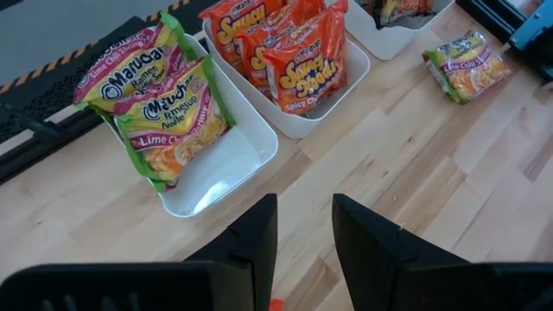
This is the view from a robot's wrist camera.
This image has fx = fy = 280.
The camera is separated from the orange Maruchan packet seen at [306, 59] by 32 centimeters.
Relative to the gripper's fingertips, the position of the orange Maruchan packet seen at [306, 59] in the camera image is higher.
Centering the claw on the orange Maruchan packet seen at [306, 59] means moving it 2 centimeters to the right and 5 centimeters up.
